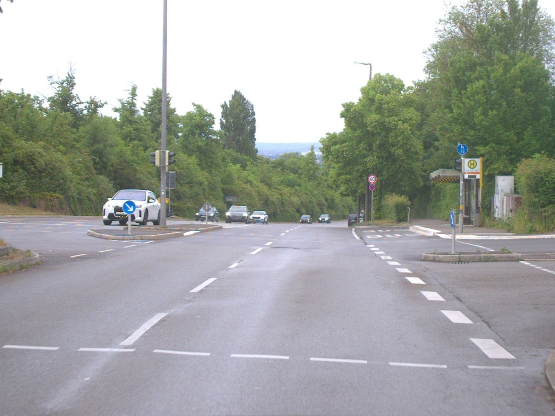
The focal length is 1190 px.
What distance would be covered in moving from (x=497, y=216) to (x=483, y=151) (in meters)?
3.64

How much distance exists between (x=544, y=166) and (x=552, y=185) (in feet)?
15.7

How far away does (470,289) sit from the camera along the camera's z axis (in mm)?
20002

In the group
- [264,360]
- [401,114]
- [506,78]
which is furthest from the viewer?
[401,114]

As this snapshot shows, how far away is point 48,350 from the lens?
1155 cm

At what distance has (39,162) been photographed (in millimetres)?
74701

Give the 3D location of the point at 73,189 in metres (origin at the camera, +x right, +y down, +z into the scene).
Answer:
(-13.16, -1.17, 76.64)

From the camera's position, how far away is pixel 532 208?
45.2 meters

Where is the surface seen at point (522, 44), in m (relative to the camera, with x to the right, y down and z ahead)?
(11.82, -7.86, 57.47)

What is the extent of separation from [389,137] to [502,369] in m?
68.9

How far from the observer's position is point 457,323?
15.0 m

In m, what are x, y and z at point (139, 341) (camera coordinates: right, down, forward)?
(-1.42, 1.37, 12.25)

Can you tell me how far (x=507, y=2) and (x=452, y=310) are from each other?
47995 millimetres

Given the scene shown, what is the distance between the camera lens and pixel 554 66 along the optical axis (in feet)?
179

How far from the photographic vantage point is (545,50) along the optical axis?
190 feet

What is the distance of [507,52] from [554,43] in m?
6.50

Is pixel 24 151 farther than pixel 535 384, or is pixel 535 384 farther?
pixel 24 151

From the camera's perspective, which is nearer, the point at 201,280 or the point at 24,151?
the point at 201,280

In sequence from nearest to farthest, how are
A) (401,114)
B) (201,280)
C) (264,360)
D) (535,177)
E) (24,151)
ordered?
(264,360), (201,280), (535,177), (24,151), (401,114)

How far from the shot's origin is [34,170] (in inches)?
2921

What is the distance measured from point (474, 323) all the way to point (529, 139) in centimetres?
4218

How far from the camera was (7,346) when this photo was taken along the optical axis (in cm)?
1163
